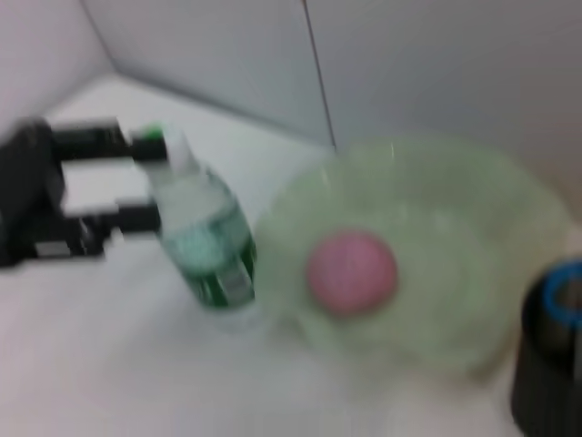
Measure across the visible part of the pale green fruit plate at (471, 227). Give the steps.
Physical size ~ 17.3 cm
Edge pixels: (395, 355), (426, 137)
Size in pixels = sqrt((426 - 395)**2 + (355 - 137)**2) = 220 px
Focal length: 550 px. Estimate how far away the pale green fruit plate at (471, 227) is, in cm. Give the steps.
Distance = focal length * physical size / size in pixels = 550 * 17.3 / 220 = 43.2 cm
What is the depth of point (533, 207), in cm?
38.2
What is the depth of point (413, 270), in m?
0.42
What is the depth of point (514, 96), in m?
0.38
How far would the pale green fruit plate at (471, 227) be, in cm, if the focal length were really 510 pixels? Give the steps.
Distance = focal length * physical size / size in pixels = 510 * 17.3 / 220 = 40.1 cm
